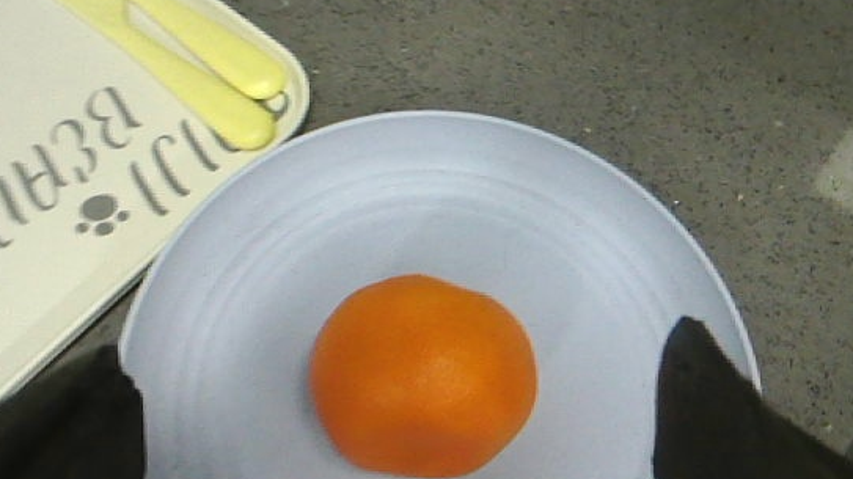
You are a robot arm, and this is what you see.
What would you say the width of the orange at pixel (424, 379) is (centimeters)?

About 7.1 centimeters

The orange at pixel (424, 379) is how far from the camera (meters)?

About 0.221 meters

